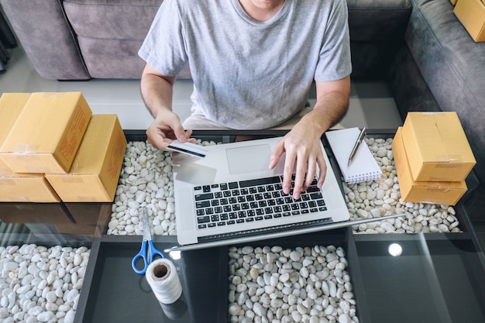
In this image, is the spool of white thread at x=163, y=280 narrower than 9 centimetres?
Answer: Yes.
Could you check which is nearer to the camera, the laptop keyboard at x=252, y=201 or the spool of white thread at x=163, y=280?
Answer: The spool of white thread.
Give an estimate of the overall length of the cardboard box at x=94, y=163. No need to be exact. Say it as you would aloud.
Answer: Twenty centimetres.
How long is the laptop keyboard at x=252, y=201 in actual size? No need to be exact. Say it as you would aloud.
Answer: Twenty-seven centimetres.
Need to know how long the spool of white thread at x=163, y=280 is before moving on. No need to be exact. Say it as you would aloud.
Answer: Eight centimetres.
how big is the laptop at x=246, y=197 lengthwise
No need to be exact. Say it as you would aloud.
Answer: Thirty-six centimetres.
